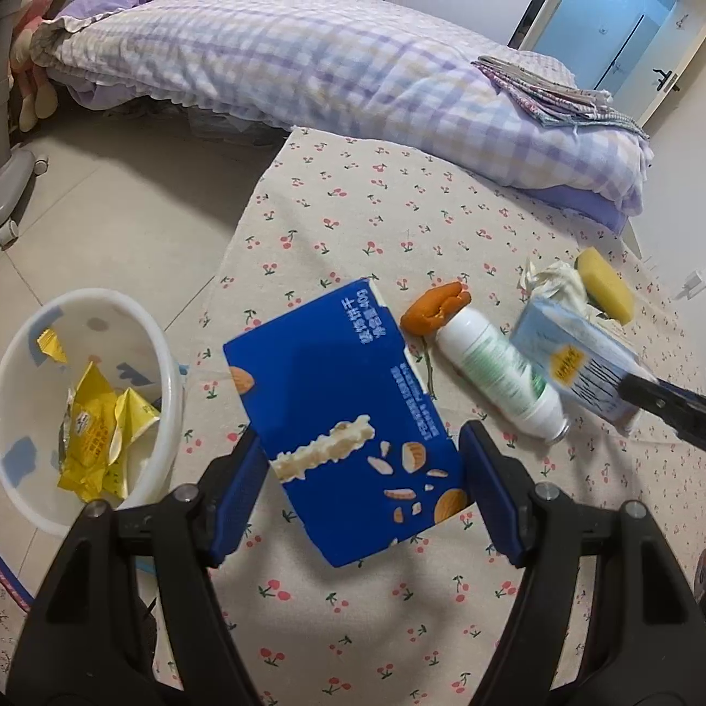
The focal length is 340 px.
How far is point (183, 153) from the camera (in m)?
0.700
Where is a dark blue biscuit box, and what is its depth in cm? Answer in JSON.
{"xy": [346, 435], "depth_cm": 10.4}
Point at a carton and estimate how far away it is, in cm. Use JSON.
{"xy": [580, 364], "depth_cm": 19.6}
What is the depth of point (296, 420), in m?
0.104
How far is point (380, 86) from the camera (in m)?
0.358
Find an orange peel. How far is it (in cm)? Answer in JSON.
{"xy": [436, 310], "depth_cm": 23.1}
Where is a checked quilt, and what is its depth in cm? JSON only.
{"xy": [325, 71], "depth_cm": 36.4}
